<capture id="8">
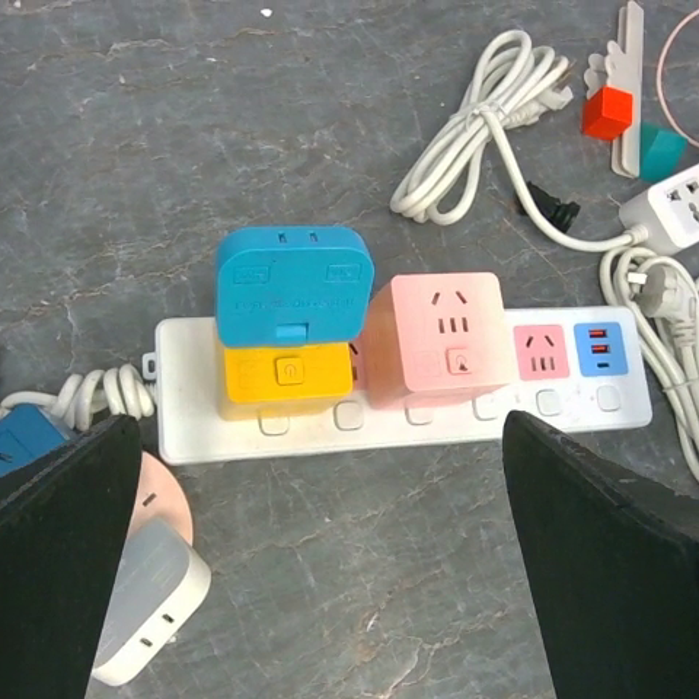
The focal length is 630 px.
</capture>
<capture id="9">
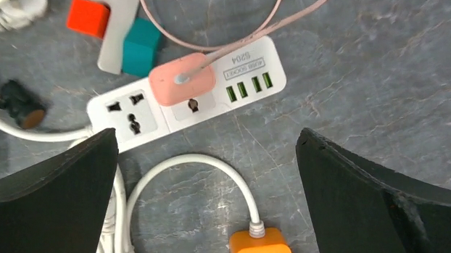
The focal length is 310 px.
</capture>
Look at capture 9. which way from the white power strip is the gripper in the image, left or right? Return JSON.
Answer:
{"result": "right"}
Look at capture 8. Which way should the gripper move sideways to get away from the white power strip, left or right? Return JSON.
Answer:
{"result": "right"}
